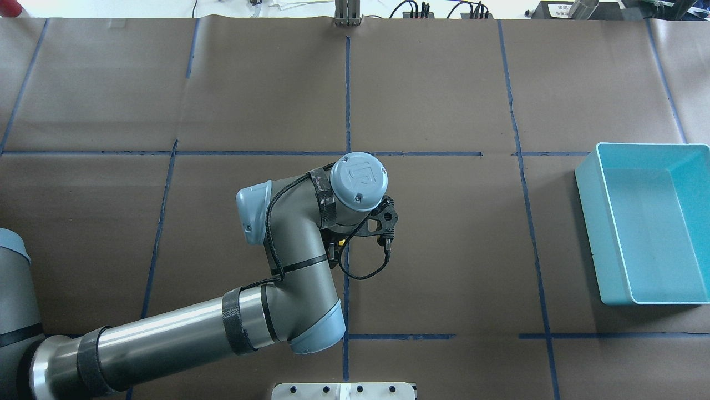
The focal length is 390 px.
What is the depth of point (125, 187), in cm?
86.1
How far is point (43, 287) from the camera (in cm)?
78.4
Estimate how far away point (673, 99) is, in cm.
96.0
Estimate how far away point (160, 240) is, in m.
0.823
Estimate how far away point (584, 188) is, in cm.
84.0
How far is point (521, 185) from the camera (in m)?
0.868
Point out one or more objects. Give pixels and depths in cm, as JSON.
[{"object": "red cylinder bottle", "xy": [8, 8], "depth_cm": 114.1}, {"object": "aluminium frame post", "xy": [341, 9], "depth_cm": 98.6}]
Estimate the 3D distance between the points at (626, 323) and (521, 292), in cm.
20.9
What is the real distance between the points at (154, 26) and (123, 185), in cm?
45.9
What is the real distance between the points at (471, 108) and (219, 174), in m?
0.618
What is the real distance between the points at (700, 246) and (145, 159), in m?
1.224
